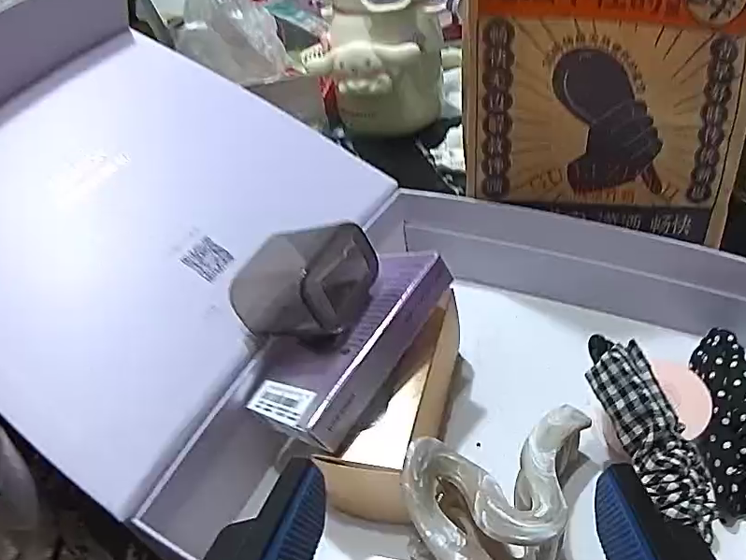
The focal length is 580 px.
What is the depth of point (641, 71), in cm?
25.4
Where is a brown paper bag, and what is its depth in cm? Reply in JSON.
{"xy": [618, 43], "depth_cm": 24.5}
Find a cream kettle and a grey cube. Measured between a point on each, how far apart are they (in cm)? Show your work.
Cream kettle: at (378, 35), depth ≈ 40.2 cm
Grey cube: at (307, 280), depth ≈ 19.6 cm
Difference in the image plane ≈ 20.6 cm
Depth difference = 40.2 − 19.6 = 20.6 cm
Total distance = √(difference in the image plane² + depth difference²) = √(20.6² + 20.6²) = 29.1 cm
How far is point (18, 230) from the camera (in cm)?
20.4
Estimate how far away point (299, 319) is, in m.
0.207
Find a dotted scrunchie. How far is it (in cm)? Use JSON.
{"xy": [734, 430], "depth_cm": 22.2}
